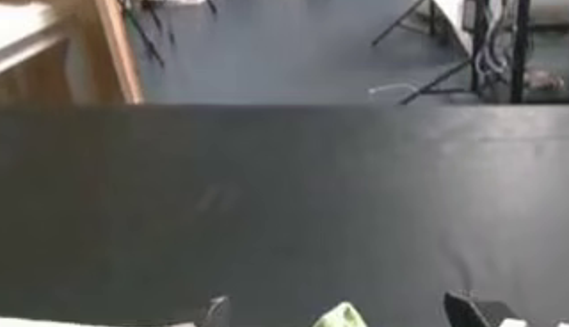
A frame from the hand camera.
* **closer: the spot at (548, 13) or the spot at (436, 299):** The spot at (436, 299).
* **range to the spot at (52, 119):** 60.9cm.
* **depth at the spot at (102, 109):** 62.1cm.
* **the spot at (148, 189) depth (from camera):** 46.2cm.
